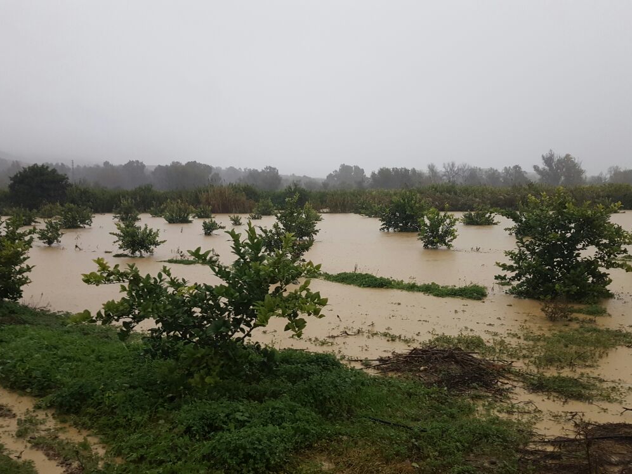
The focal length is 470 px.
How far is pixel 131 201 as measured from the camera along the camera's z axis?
75.0ft

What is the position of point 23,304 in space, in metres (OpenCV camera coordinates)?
(-4.20, 0.98, 6.49)

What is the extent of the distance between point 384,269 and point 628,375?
5.24 metres

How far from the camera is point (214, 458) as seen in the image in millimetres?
2796

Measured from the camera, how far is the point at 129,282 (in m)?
3.71

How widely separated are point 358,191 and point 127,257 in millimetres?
18541

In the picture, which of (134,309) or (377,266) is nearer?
(134,309)

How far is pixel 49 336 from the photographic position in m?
4.73

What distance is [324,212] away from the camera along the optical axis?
77.2 ft

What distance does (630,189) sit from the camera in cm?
2256

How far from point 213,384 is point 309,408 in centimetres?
73

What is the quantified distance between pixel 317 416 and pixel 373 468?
0.64m

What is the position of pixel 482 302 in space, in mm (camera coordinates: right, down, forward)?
(2455, 967, 6998)

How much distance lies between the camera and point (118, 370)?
3.94 m

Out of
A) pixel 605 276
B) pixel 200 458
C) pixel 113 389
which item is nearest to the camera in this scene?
pixel 200 458

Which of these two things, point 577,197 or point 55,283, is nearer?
point 55,283

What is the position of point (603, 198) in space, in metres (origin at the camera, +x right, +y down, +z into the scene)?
(12.53, -1.66, 20.96)

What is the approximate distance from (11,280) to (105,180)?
194 ft

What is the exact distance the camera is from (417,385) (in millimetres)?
4031

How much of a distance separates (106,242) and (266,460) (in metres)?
11.6

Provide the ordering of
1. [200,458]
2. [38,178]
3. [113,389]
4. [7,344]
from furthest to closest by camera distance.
[38,178] → [7,344] → [113,389] → [200,458]

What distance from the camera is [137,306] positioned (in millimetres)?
3552
